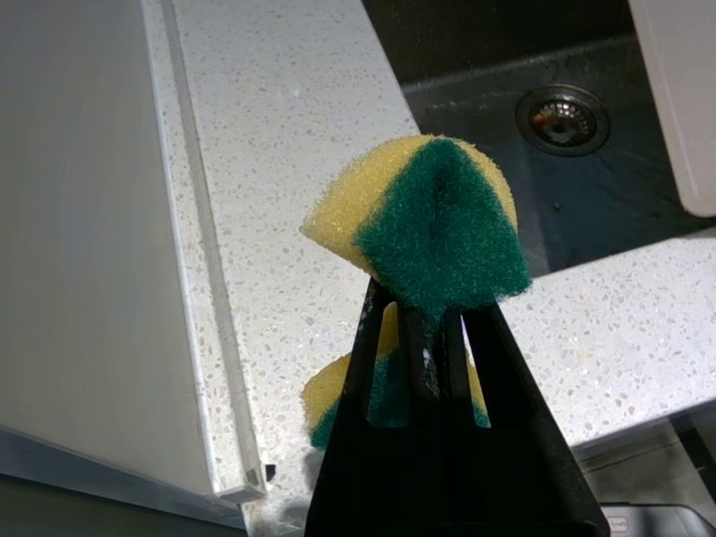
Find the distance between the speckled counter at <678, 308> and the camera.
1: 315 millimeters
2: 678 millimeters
1
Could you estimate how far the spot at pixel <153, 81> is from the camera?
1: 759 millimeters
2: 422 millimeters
2
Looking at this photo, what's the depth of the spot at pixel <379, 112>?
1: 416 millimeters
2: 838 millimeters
1
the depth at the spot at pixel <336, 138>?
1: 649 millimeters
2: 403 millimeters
2
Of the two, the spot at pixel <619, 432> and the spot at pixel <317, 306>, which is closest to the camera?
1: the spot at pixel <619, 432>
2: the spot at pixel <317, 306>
1
